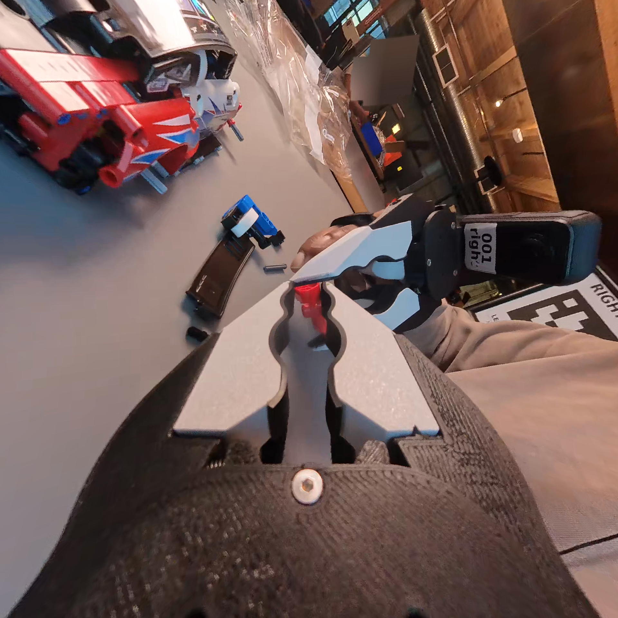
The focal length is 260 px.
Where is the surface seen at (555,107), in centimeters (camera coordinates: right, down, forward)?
(289.8, -236.2, 304.6)

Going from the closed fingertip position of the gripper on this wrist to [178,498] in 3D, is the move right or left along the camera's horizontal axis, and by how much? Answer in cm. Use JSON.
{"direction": "left", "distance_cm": 2.4}

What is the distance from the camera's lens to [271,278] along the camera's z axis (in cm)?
22.4

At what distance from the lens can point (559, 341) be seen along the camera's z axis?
1.085 feet

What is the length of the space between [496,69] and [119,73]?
261.07 inches

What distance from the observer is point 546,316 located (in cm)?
64.8

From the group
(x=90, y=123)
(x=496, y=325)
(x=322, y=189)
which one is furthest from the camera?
(x=322, y=189)

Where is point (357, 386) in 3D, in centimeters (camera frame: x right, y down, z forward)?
(1.4, 2.3, 7.5)

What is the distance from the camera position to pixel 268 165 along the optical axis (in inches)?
12.55

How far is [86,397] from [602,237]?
5241mm

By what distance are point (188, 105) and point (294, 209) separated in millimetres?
209

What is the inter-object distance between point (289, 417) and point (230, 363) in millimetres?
108

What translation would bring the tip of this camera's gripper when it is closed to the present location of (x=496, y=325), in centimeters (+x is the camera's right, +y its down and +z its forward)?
(29.1, 4.0, 25.0)

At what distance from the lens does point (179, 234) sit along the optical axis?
157 mm

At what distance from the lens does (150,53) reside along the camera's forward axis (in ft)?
0.331

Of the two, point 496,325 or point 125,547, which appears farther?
point 496,325

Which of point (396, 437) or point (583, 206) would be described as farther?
point (583, 206)

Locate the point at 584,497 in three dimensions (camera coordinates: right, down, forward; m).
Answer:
(0.206, 0.141, 0.194)

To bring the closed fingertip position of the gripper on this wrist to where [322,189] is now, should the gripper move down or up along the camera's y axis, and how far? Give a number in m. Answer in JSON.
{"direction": "up", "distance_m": 0.217}

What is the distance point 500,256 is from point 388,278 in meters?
0.080

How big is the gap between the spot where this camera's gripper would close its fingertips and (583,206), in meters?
5.024

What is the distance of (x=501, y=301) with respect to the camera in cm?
71.6

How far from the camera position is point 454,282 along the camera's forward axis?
229mm

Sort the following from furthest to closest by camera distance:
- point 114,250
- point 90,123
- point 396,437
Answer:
1. point 114,250
2. point 90,123
3. point 396,437

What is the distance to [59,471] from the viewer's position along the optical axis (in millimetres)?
80

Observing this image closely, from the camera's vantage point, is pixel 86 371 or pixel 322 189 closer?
pixel 86 371

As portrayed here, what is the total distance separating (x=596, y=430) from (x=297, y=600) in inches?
12.58
